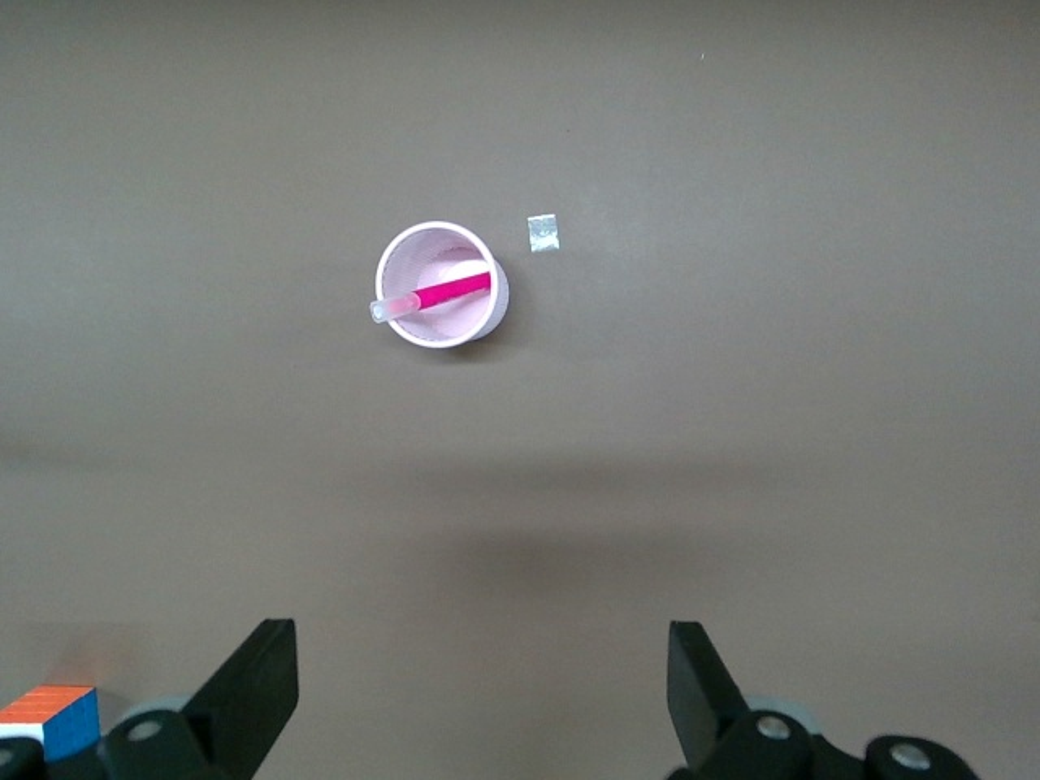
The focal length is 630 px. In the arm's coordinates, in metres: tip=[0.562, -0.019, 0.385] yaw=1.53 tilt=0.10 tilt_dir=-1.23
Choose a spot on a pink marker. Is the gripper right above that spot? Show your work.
Pink marker: pixel (387, 309)
Where the gripper would land: (556, 411)
Error right in the picture ≈ -0.115 m
Error up in the picture ≈ 0.089 m
Picture right, in the arm's axes = (cos(yaw), sin(yaw)) = (cos(1.53), sin(1.53)) = (0.041, 0.999)
Picture up, in the arm's axes = (-sin(yaw), cos(yaw)) = (-0.999, 0.041)
Move = error right * picture right + error up * picture up = -0.115 * (0.041, 0.999) + 0.089 * (-0.999, 0.041) = (-0.094, -0.111) m
Target = tip + move = (0.562, -0.019) + (-0.094, -0.111) = (0.468, -0.130) m
Distance to move = sqrt((-0.094)^2 + (-0.111)^2) = 0.145 m
Lined up (within 0.02 m)? 0.145 >= 0.02, so no
